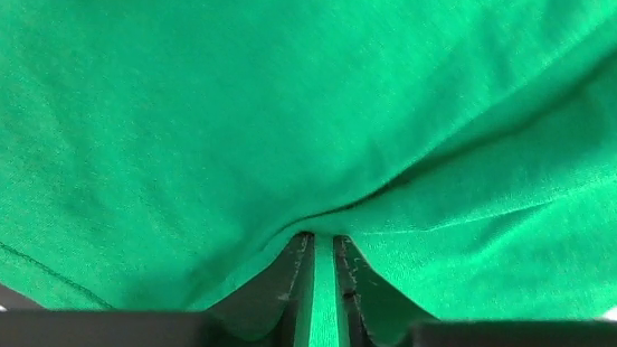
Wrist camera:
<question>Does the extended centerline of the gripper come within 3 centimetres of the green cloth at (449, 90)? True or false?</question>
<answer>False</answer>
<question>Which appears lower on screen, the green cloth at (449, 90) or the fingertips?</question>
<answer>The fingertips.</answer>
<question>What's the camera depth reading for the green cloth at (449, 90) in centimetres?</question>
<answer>Roughly 12.2 centimetres.</answer>
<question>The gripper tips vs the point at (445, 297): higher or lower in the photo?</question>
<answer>Higher.</answer>
